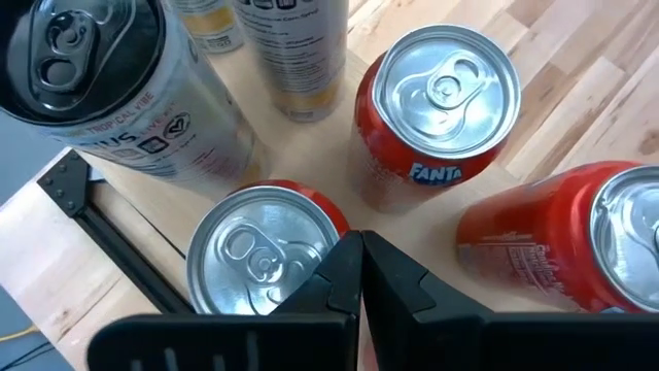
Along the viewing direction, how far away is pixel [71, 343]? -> Roughly 0.364m from the viewpoint.
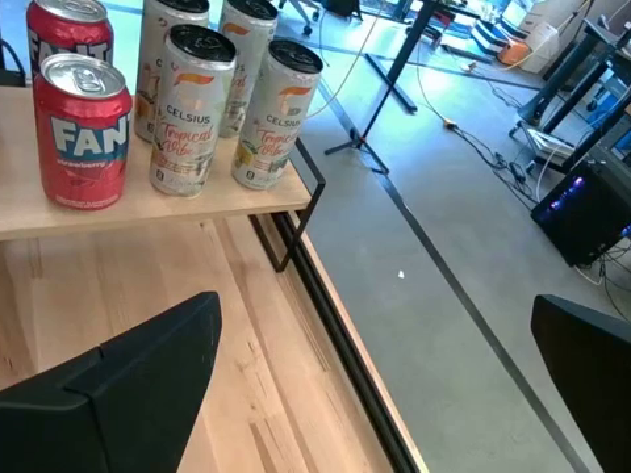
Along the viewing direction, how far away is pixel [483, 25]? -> Roughly 4.948m from the viewpoint.
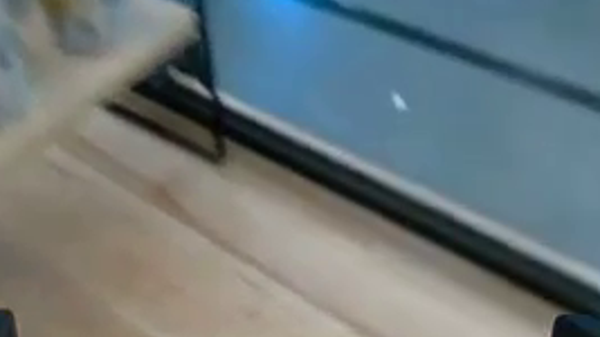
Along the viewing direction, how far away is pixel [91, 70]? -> Roughly 0.475m from the viewpoint.
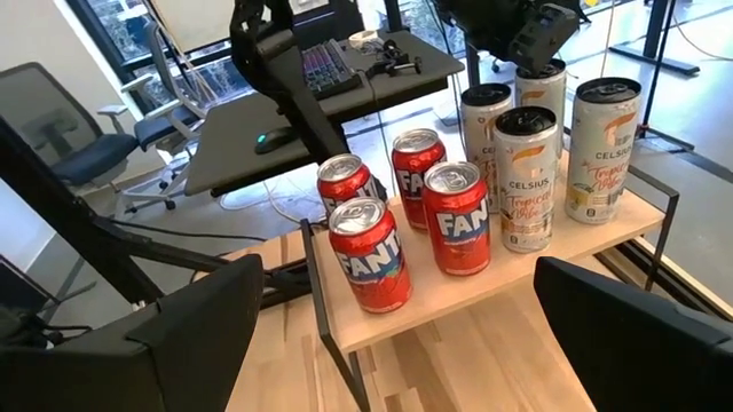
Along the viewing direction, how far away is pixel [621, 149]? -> Roughly 0.365m from the viewpoint.
